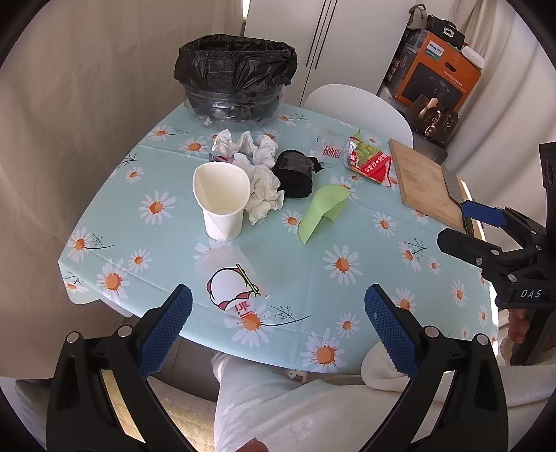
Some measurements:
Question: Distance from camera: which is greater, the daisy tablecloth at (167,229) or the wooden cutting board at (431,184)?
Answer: the wooden cutting board

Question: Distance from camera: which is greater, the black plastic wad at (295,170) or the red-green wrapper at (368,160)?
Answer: the red-green wrapper

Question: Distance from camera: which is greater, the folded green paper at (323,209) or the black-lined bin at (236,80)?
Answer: the black-lined bin

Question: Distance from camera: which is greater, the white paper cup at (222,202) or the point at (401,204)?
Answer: the point at (401,204)

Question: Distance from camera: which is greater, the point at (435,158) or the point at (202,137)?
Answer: the point at (435,158)

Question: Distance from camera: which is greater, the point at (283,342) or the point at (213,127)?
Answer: the point at (213,127)

